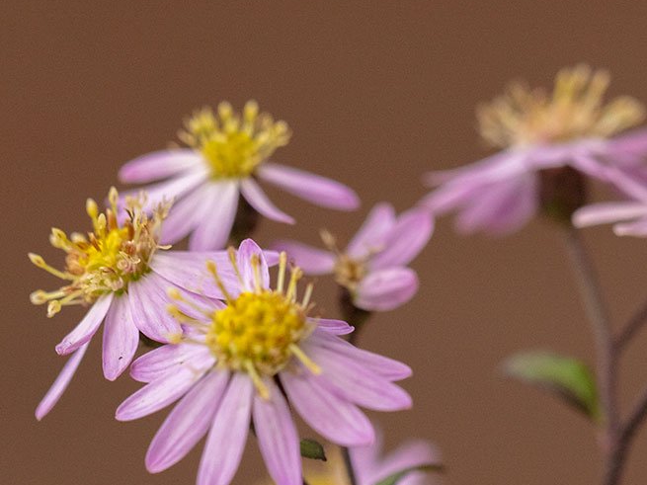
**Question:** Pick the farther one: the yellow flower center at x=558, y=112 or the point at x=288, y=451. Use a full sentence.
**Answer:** Comparing how far the yellow flower center at x=558, y=112 and the point at x=288, y=451 are from the camera, the farther is the yellow flower center at x=558, y=112.

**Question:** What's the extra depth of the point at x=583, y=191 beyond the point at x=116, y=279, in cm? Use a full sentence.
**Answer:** Along the viewing axis, the point at x=583, y=191 lies beyond the point at x=116, y=279 by 2.9 cm.

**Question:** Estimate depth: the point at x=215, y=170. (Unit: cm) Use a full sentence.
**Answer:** The image puts the point at x=215, y=170 at a depth of 11.6 cm.

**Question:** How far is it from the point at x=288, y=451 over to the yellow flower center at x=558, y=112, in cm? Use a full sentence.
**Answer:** From the point at x=288, y=451 to the yellow flower center at x=558, y=112 it is 5.1 cm.

